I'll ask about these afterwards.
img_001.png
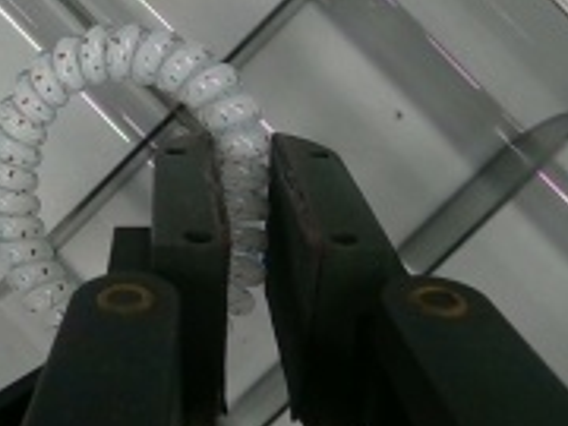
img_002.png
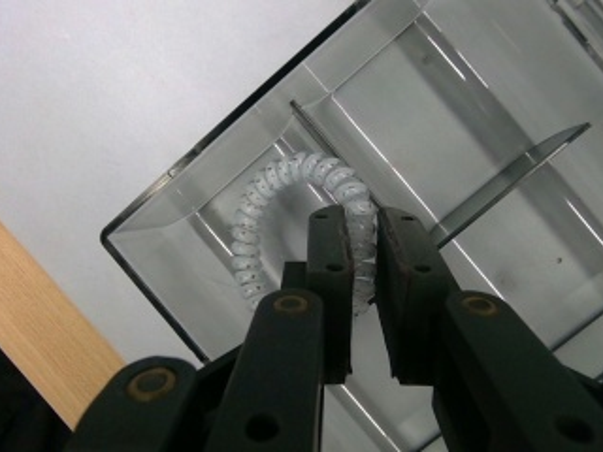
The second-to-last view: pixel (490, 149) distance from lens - 167 mm.
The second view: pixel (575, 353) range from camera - 135 mm.
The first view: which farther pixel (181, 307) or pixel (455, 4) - Pixel (455, 4).
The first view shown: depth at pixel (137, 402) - 57 mm.
